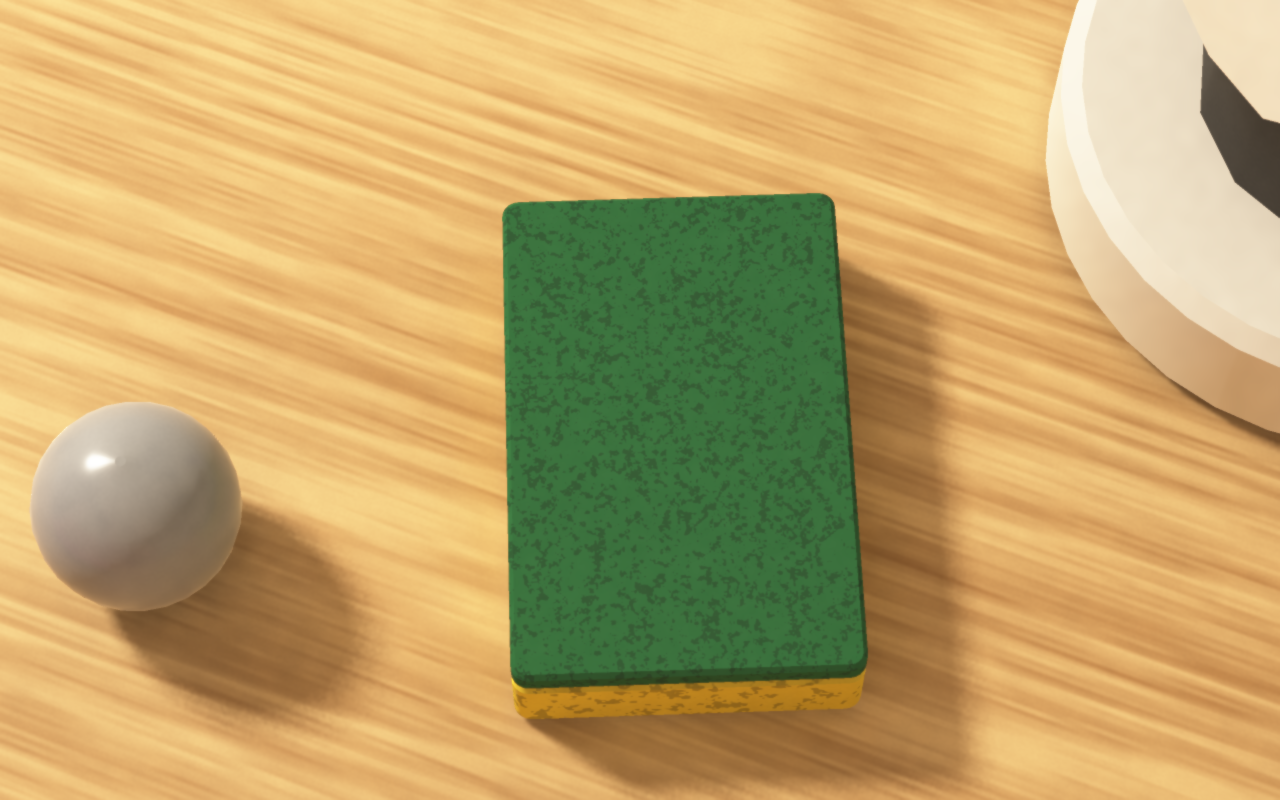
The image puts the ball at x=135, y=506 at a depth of 59 centimetres.
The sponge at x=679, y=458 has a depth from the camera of 62 centimetres.
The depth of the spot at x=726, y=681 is 60 centimetres.
